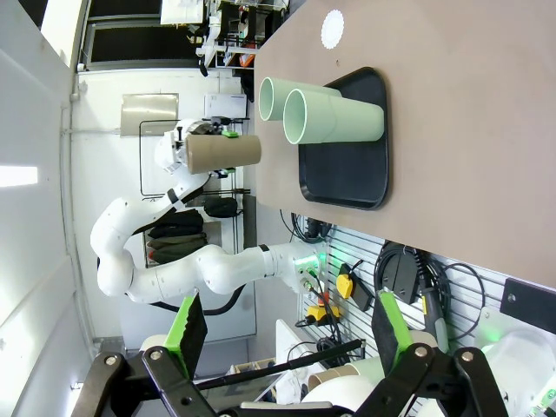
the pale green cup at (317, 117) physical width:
73 mm
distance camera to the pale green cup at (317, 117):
444 mm
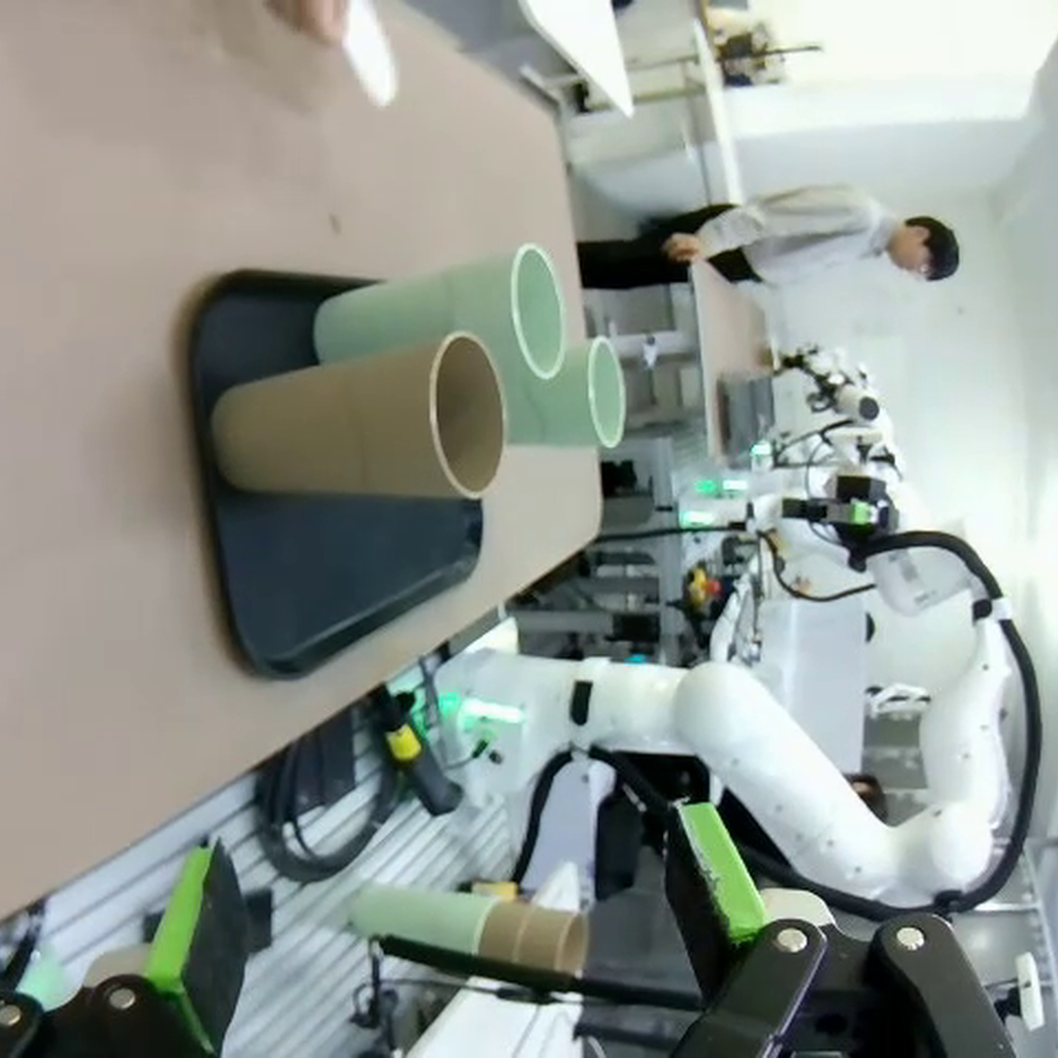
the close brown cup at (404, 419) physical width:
71 mm
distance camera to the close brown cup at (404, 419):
384 mm
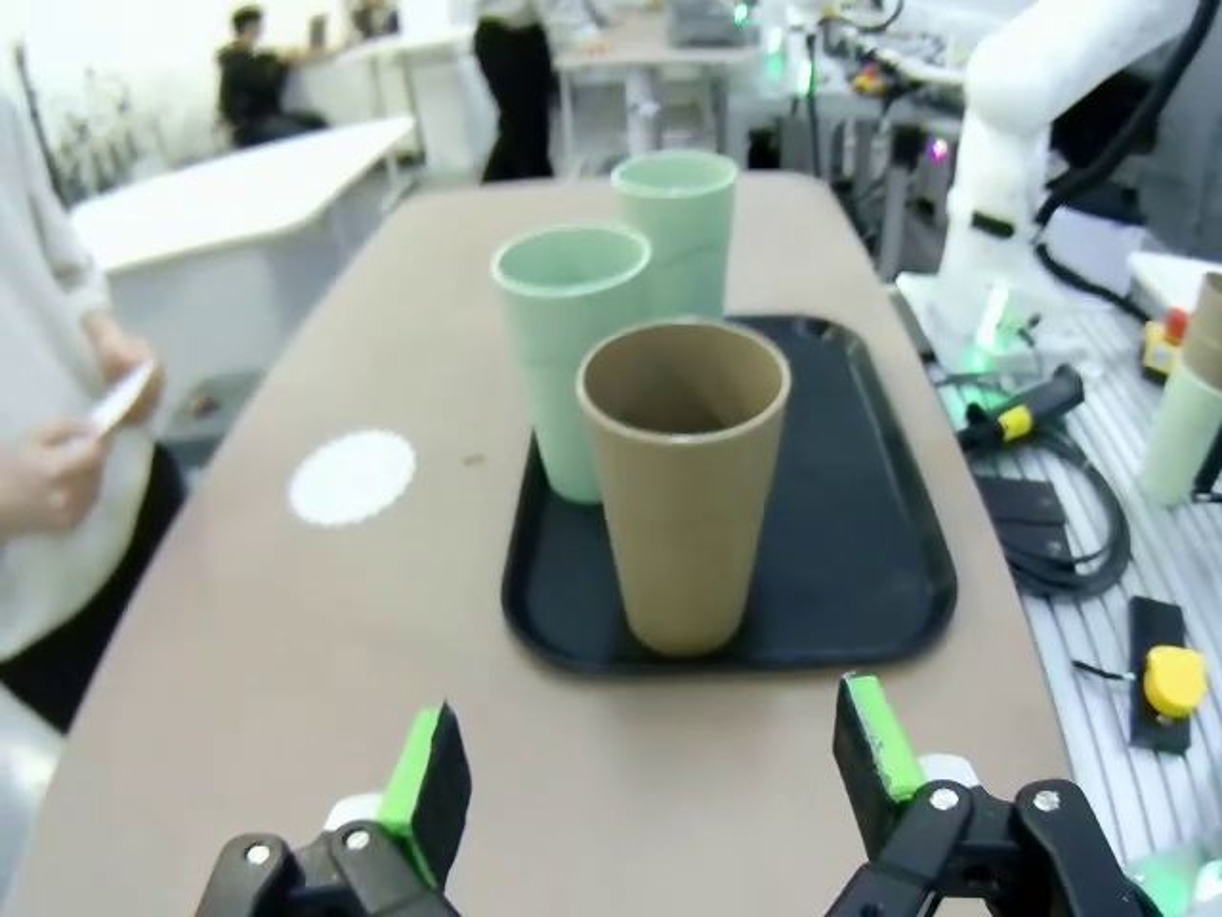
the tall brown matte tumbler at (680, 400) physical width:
74 mm
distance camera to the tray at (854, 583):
388 mm
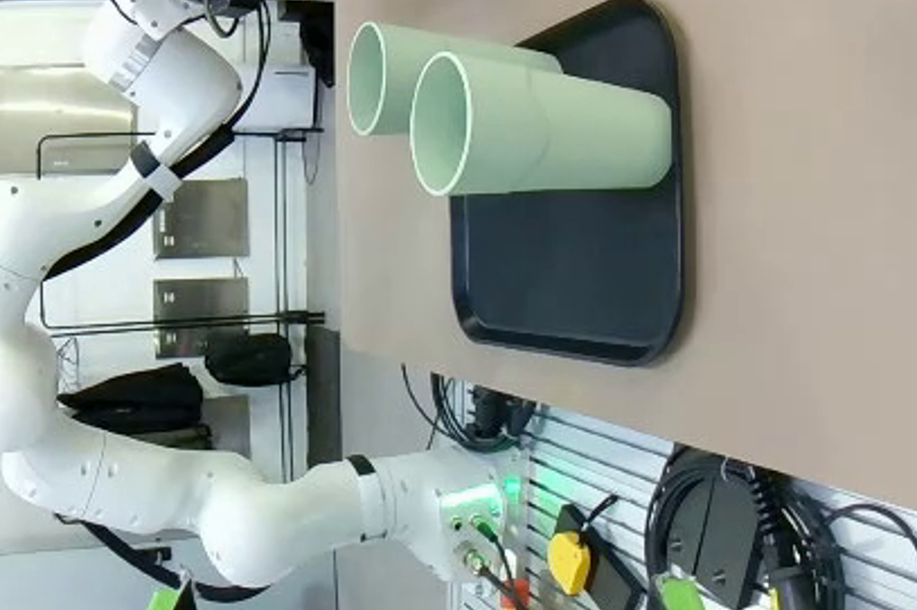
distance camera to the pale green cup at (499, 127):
444 mm
